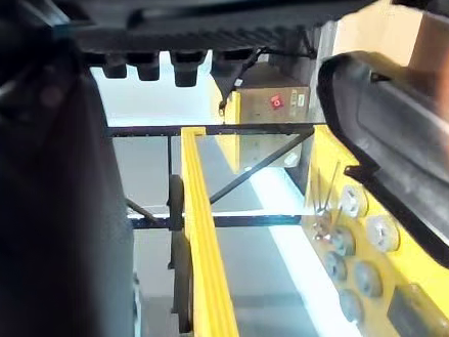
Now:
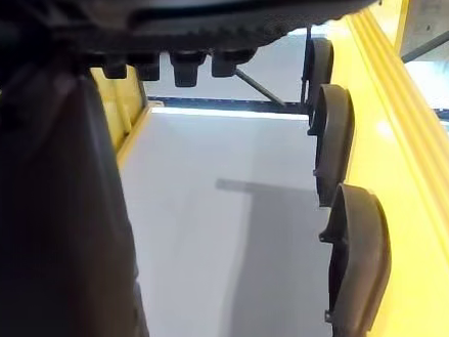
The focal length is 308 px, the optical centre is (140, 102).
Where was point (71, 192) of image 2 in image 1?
on the gripper
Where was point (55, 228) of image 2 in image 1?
on the gripper
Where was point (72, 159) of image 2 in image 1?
on the gripper
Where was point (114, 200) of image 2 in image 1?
on the gripper
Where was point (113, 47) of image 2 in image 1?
on the gripper
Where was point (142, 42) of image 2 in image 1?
on the gripper
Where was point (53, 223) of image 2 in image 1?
on the gripper
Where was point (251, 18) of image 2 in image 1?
on the gripper
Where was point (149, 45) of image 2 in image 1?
on the gripper
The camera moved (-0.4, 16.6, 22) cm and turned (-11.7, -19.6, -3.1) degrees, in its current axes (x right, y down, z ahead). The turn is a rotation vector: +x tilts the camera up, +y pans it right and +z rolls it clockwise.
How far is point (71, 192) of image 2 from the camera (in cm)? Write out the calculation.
In image 1: it moves with the camera, so can't triangulate
Depth: about 5.9 cm
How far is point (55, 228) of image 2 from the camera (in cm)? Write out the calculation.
In image 1: it moves with the camera, so can't triangulate
Depth: about 5.8 cm
